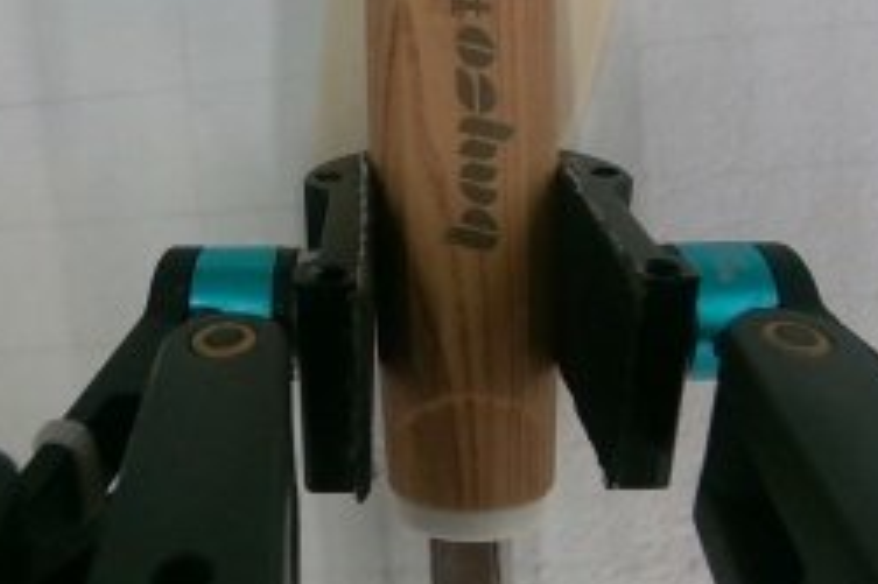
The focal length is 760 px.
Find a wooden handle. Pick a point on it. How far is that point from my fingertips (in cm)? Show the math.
Where the fingertips would meet: at (441, 231), depth ≈ 11.2 cm
Wooden handle: at (459, 57), depth ≈ 8.5 cm
Ahead = object depth - fingertip depth = 8.5 - 11.2 = -2.7 cm
Right of the fingertips ≈ 0.0 cm
Down from the fingertips ≈ -2.1 cm
Total distance = √(ahead² + right² + down²) = √((-2.7)² + 0.0² + (-2.1)²) = 3.4 cm
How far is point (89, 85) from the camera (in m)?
0.120
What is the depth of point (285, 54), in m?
0.116
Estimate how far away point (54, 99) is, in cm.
12.1
